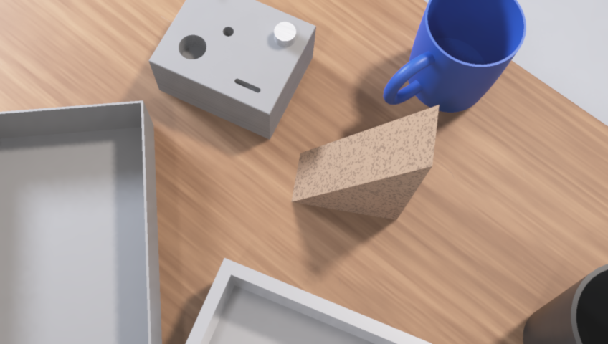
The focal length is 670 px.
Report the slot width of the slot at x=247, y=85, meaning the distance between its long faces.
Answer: 0.4 centimeters
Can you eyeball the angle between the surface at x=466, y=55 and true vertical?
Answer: 90 deg
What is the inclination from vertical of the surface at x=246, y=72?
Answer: 90 deg
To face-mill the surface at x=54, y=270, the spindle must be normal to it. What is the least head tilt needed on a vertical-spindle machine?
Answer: 0 deg
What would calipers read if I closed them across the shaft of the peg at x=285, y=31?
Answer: 1.6 centimeters
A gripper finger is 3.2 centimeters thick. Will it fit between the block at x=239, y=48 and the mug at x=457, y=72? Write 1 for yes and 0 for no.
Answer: 1
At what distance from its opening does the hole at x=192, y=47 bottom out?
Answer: 1.7 centimeters
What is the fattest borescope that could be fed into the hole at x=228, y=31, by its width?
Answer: 0.8 centimeters
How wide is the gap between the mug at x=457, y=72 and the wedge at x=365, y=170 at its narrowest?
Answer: 3.8 centimeters
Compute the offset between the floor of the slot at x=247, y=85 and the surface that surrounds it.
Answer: 0.5 centimeters
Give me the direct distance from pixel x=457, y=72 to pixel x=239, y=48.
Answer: 16.1 centimeters
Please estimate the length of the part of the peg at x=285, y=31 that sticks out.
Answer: 0.9 centimeters
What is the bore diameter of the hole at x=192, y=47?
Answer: 2.1 centimeters
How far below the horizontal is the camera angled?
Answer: 71 deg
